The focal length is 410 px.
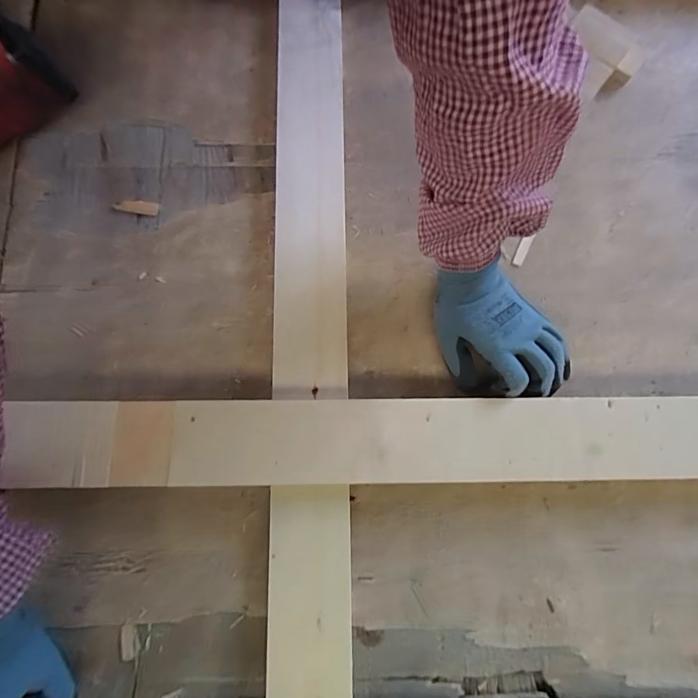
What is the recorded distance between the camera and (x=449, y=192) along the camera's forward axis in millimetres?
298

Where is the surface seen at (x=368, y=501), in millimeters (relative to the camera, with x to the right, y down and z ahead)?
(18, 141, 382)

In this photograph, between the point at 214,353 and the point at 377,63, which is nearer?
the point at 214,353

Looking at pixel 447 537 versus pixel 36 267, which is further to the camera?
pixel 36 267

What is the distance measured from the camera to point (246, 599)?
1.180ft

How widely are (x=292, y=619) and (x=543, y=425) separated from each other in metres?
0.269

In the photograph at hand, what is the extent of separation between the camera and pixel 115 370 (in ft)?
1.297

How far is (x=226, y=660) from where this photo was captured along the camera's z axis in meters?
0.351

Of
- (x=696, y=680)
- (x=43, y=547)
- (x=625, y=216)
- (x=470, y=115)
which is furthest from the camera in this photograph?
(x=625, y=216)

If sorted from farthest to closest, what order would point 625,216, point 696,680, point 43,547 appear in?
1. point 625,216
2. point 696,680
3. point 43,547

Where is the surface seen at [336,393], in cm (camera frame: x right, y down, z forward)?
(-1.1, 4.1, 37.9)

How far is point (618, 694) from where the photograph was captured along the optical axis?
348 mm

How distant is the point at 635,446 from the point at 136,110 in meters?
0.604

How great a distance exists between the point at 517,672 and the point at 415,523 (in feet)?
0.479

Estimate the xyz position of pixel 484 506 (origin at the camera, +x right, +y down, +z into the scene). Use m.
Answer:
(0.125, 0.146, 0.380)

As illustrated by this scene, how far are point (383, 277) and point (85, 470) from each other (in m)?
0.321

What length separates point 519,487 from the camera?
1.256 ft

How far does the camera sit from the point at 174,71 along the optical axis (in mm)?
457

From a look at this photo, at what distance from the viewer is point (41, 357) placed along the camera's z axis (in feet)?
1.276

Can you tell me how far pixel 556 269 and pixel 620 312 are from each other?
76 millimetres

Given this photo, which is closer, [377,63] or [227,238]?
[227,238]

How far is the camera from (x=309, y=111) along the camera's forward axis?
17.10 inches

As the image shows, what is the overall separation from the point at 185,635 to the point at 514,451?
325 millimetres
